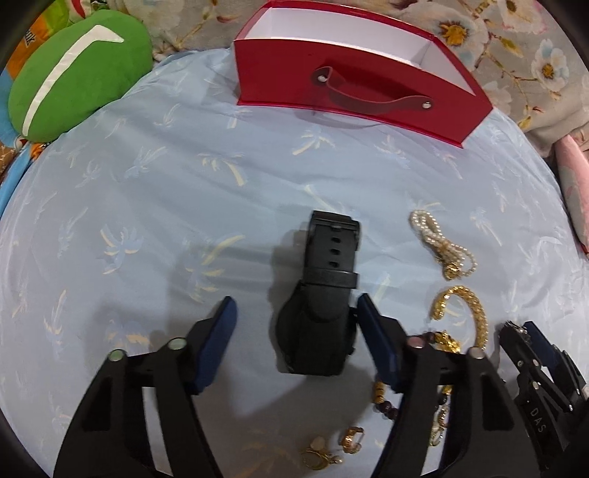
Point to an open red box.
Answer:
(350, 74)

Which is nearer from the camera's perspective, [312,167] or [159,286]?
[159,286]

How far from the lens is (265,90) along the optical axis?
220mm

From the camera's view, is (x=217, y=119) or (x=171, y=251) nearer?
(x=171, y=251)

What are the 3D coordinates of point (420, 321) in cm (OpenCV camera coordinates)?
(8.3, 5.5, 12.6)

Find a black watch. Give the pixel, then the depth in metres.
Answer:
(322, 298), 0.100 metres

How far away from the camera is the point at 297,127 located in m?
0.216

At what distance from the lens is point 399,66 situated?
6.54 inches

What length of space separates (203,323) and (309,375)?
0.064 metres

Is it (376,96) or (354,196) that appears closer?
(354,196)

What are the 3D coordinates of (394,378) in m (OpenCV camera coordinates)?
(0.034, 0.048, 0.062)

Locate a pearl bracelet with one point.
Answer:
[441,242]

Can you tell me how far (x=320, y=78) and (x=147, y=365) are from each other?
0.272 meters

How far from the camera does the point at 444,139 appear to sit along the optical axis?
0.815 feet

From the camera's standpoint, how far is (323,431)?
3.56 inches

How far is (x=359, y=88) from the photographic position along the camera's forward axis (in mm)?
205

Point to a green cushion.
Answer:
[74,66]

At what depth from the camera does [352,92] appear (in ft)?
0.690

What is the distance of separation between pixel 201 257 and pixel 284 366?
83 millimetres

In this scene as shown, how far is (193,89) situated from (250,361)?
0.328 metres

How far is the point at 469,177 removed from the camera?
0.710 feet
